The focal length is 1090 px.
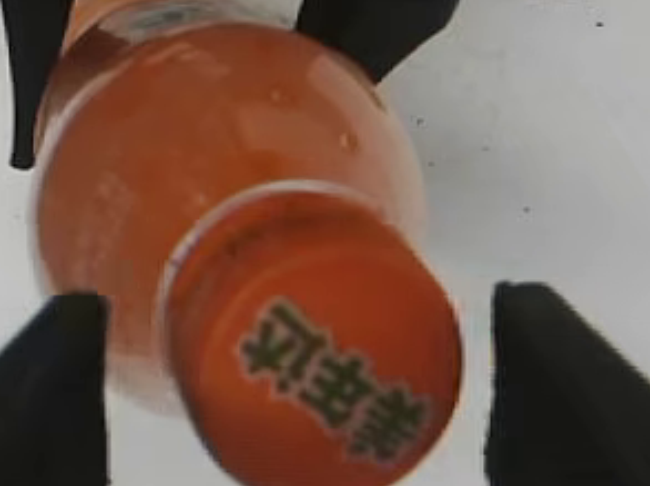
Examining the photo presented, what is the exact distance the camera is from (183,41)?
0.155m

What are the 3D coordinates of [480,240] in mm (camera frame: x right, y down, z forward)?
(54, -1, 381)

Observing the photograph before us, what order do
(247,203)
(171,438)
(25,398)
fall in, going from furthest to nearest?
(171,438), (247,203), (25,398)

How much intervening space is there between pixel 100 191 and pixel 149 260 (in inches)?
0.73

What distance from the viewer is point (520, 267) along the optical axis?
38.8cm

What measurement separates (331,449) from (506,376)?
0.76 inches

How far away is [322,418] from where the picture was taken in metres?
0.110

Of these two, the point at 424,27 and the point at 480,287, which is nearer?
the point at 424,27

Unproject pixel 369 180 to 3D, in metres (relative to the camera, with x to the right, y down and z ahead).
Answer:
(0.006, -0.008, 0.142)

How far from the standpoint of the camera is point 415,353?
0.365 ft

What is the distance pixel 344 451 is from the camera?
0.368 ft

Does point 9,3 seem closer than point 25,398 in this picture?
No

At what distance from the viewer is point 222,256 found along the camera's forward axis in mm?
111

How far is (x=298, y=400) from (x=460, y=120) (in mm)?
269

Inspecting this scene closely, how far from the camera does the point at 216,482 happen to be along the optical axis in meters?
0.380

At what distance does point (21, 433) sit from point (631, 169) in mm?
329

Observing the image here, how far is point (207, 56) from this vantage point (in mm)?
150
